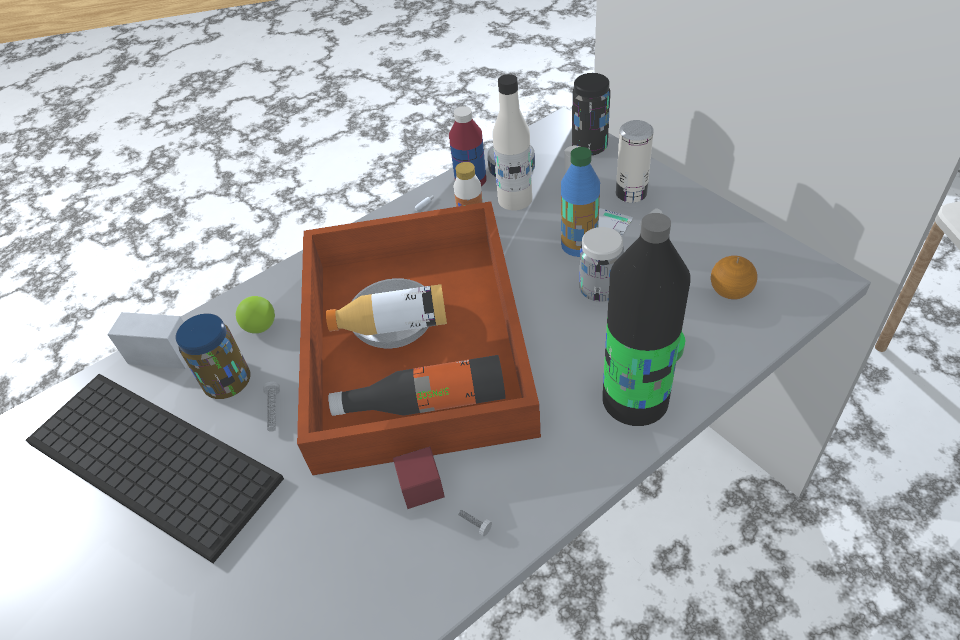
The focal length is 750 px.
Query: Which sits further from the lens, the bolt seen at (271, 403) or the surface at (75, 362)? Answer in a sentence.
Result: In this photo, of the surface at (75, 362) and the bolt seen at (271, 403), the more distant one is the surface at (75, 362).
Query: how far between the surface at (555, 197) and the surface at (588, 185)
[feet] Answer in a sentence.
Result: As the crow flies, the surface at (555, 197) to the surface at (588, 185) is 0.7 ft.
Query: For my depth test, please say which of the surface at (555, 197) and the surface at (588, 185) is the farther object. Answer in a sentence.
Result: In this photo, of the surface at (555, 197) and the surface at (588, 185), the more distant one is the surface at (555, 197).
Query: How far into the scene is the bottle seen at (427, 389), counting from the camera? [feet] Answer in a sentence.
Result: The z-distance from the camera to the bottle seen at (427, 389) is 3.2 ft.
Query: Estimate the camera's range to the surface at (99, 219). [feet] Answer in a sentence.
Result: Relative to the camera, the surface at (99, 219) sits at a depth of 8.5 ft.
